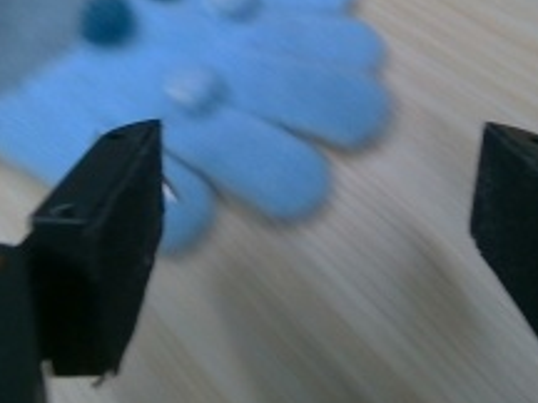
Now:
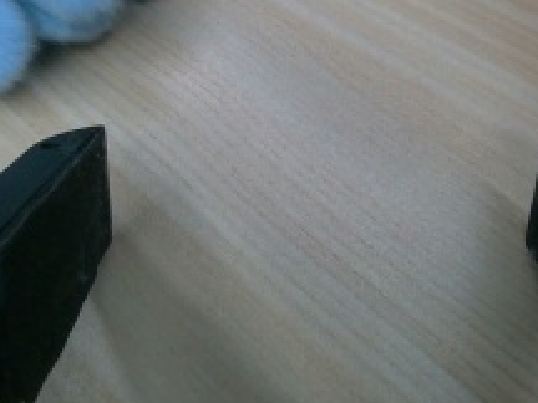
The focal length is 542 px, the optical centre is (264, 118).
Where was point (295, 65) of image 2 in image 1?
hidden
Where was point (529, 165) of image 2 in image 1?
out of view
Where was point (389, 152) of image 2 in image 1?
out of view
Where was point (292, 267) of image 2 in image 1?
out of view
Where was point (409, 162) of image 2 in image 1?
out of view
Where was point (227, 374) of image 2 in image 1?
out of view
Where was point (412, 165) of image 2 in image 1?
out of view
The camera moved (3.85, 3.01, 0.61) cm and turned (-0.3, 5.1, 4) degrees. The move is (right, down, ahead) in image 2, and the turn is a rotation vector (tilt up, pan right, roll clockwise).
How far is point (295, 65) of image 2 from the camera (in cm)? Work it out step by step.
Same point in image 1: hidden, so can't triangulate
Estimated depth ≈ 12.2 cm
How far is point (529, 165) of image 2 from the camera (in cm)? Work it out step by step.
Same point in image 1: out of view, so can't triangulate
Estimated depth ≈ 11.0 cm
